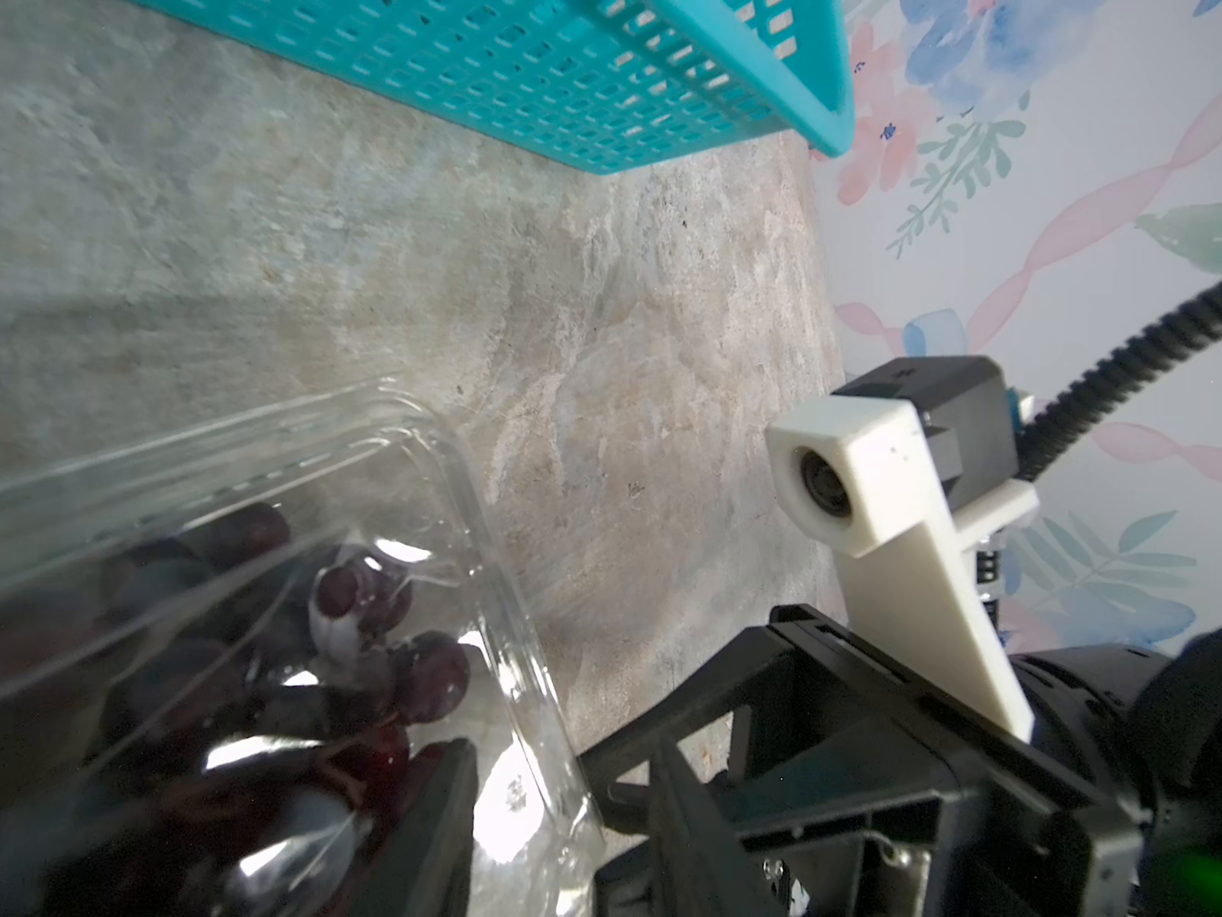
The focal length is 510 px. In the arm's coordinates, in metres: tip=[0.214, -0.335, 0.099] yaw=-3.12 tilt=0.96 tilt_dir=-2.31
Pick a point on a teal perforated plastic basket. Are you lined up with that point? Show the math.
Teal perforated plastic basket: pixel (608, 84)
Spot straight below the gripper: (364, 682)
Offset right in the image ≈ 0.039 m
Offset up in the image ≈ 0.174 m
Image right, in the arm's axes = (cos(yaw), sin(yaw)) = (cos(-3.12), sin(-3.12)) = (-1.000, -0.022)
Image up, in the arm's axes = (-sin(yaw), cos(yaw)) = (0.022, -1.000)
Move = offset right × image right + offset up × image up = 0.039 × (-1.000, -0.022) + 0.174 × (0.022, -1.000) = (-0.035, -0.175) m
Target = tip + move = (0.214, -0.335) + (-0.035, -0.175) = (0.179, -0.510) m
Distance to move = √((-0.035)² + (-0.175)²) = 0.178 m
Lined up (within 0.02 m)? 0.178 ≥ 0.02, so no
